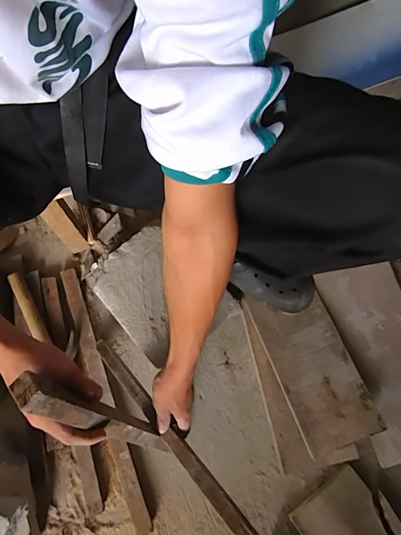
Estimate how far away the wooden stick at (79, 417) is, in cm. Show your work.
Endpoints: (8, 389), (159, 435)
Actual size: about 20.1 cm
Size in pixels = sqrt((159 - 8)^2 + (435 - 389)^2) = 158 px
Focal length: about 330 px
Distance from the camera = focal length * actual size / size in pixels = 330 * 20.1 / 158 = 42.0 cm
